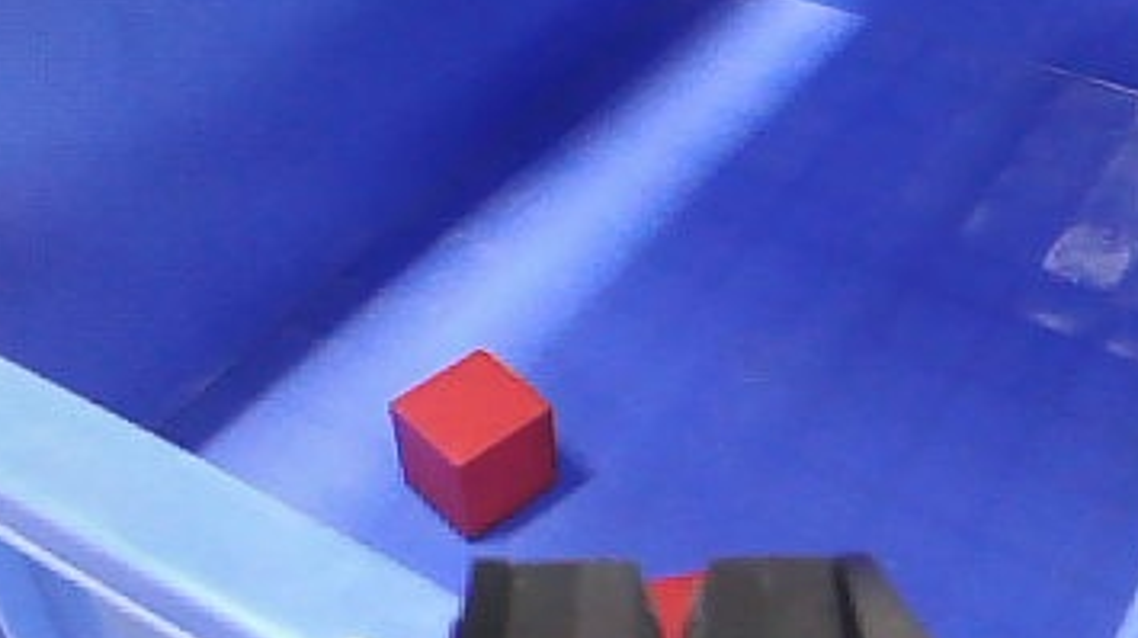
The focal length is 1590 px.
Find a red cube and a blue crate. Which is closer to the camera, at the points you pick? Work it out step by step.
Red cube: at (479, 456), depth ≈ 46.3 cm
Blue crate: at (912, 56), depth ≈ 68.1 cm
Depths: 46.3 < 68.1
Answer: red cube
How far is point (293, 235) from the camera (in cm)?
54.7
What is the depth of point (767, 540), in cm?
47.7
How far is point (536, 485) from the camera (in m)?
0.49
